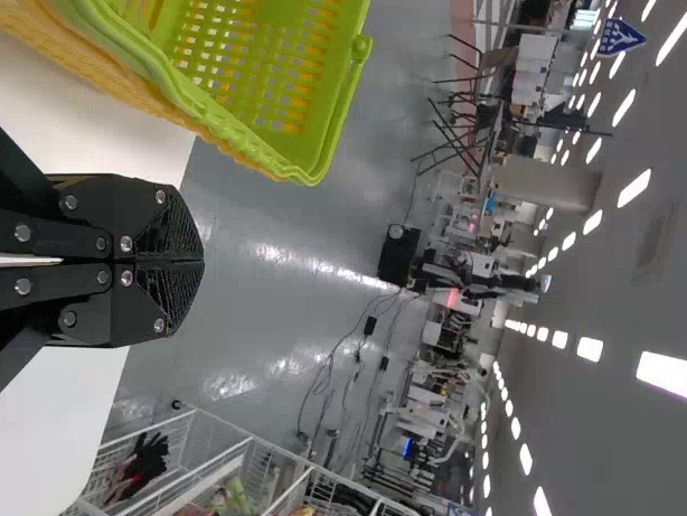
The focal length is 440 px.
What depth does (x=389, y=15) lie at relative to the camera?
312.0 centimetres

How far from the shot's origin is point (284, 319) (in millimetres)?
2697

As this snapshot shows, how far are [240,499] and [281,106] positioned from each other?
5.256 feet

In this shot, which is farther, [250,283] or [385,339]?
[385,339]

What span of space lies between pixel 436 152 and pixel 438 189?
2.966 ft

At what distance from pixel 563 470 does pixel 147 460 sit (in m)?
5.752

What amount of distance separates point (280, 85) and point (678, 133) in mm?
6203

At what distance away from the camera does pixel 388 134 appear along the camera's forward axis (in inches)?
146.31

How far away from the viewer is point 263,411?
9.076ft

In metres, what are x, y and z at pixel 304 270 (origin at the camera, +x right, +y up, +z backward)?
(-0.243, -0.078, -2.806)

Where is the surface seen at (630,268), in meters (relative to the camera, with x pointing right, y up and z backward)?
(3.536, -0.124, -5.330)

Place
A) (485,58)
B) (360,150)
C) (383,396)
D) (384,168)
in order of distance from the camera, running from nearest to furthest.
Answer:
(360,150) → (384,168) → (485,58) → (383,396)

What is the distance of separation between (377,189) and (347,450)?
11.148ft

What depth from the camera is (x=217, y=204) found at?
1805 millimetres

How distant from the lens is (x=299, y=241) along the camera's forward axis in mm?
2609

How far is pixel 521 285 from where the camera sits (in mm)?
4115

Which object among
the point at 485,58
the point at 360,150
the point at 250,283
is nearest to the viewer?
the point at 250,283

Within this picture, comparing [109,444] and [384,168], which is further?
[384,168]

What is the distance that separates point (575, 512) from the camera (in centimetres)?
485.1

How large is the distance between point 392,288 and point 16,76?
16.761ft

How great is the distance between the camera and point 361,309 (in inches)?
170.37

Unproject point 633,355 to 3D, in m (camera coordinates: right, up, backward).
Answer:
(3.014, -1.014, -4.487)
